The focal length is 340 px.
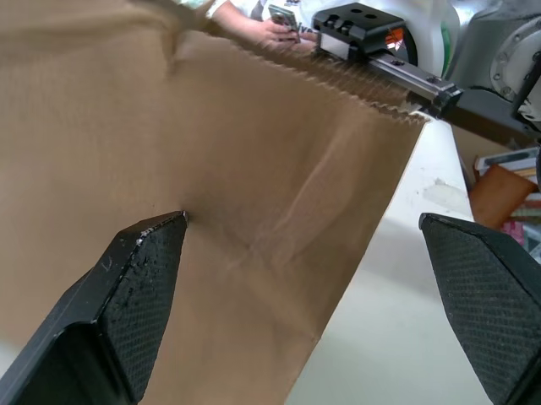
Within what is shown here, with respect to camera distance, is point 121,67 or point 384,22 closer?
point 121,67

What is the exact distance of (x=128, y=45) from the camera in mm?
87

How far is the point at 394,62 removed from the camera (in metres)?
0.129

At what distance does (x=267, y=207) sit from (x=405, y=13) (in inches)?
4.49

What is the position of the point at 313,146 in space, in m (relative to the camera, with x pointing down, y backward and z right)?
(-0.015, -0.088, 0.011)

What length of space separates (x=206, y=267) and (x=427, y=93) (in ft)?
0.320

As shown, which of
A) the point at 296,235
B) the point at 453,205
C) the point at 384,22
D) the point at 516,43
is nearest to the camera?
the point at 296,235

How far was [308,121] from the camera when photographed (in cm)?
8.6

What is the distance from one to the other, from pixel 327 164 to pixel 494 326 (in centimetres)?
5.1

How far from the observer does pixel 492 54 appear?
199 mm

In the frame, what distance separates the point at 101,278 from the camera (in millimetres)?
62

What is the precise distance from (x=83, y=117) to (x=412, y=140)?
9.1cm

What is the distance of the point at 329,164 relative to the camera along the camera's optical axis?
0.287 feet

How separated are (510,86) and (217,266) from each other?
0.214m

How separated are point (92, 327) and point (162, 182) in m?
0.052

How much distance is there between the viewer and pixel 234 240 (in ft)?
0.340

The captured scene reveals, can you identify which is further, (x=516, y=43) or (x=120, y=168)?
(x=516, y=43)

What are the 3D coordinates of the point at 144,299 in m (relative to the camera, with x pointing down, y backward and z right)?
(0.021, -0.070, -0.027)

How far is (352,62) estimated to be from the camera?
0.134 meters

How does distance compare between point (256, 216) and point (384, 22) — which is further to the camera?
point (384, 22)

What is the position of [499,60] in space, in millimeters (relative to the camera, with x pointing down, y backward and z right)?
(-86, -199, 137)

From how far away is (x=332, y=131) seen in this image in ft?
0.278

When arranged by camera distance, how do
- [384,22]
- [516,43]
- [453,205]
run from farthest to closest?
[453,205], [516,43], [384,22]
